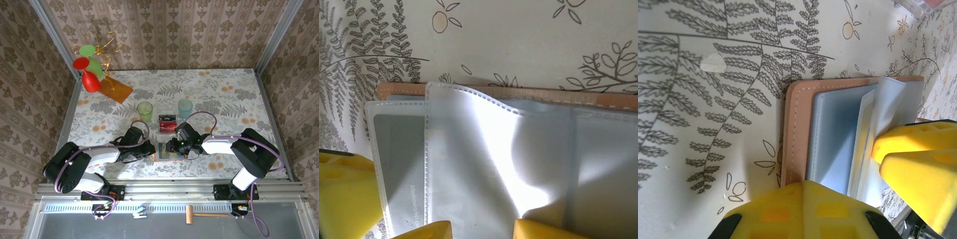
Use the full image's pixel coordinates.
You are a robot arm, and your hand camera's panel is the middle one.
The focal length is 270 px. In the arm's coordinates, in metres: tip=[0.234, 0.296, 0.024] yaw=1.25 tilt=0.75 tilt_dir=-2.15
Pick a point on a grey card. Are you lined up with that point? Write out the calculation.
Grey card: at (400, 165)
Where the gripper would land if lowered vertically: (498, 223)
Offset right in the picture ≈ -0.043 m
Offset up in the picture ≈ 0.015 m
Picture right, in the arm's axes = (cos(yaw), sin(yaw)) = (cos(1.25), sin(1.25)) = (0.315, 0.949)
Picture up, in the arm's axes = (-sin(yaw), cos(yaw)) = (-0.949, 0.315)
Move = offset right * picture right + offset up * picture up = -0.043 * (0.315, 0.949) + 0.015 * (-0.949, 0.315) = (-0.028, -0.036) m
New position = tip + move = (0.234, 0.296) + (-0.028, -0.036) = (0.206, 0.260) m
Length of the move = sqrt((-0.028)^2 + (-0.036)^2) = 0.046 m
Lined up (within 0.02 m)? 0.046 >= 0.02, so no
